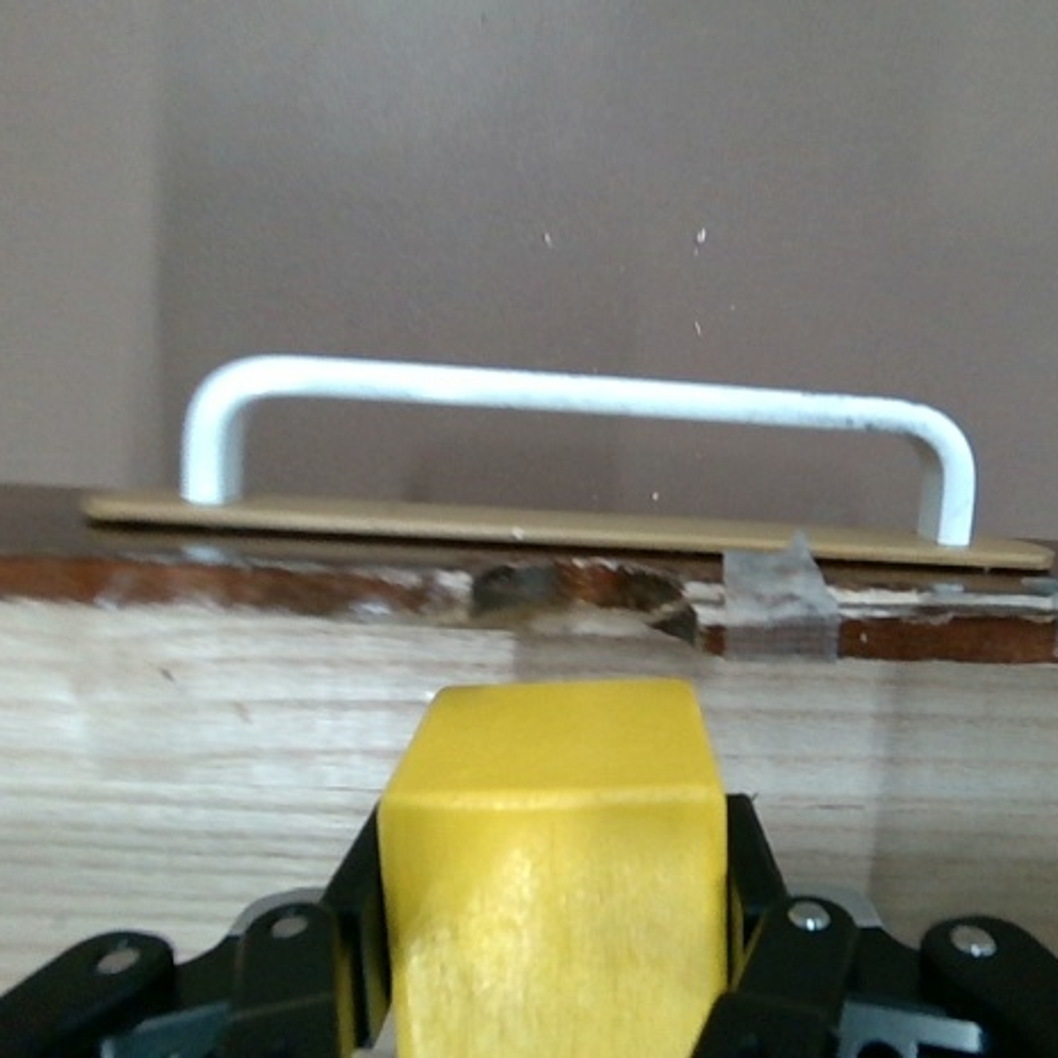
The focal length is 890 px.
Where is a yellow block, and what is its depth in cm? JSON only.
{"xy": [550, 865], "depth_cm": 12.2}
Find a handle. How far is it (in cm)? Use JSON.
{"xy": [573, 397], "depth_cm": 17.8}
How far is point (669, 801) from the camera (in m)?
0.123
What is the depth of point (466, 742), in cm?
14.1
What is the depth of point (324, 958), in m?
0.108
